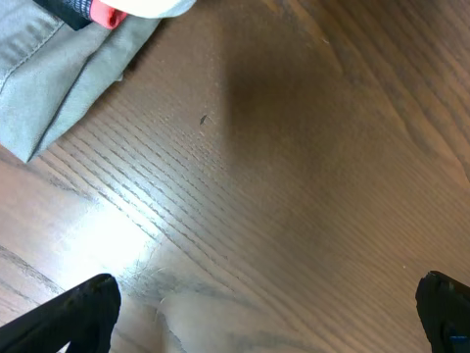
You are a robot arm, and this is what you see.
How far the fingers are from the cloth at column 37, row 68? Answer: The cloth at column 37, row 68 is 16.1 centimeters away.
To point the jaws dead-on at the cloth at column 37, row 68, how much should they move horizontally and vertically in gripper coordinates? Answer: Shift 11.8 centimeters to the left and 5.1 centimeters up.
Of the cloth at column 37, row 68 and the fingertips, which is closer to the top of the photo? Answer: The cloth at column 37, row 68 is closer to the top edge than the fingertips.
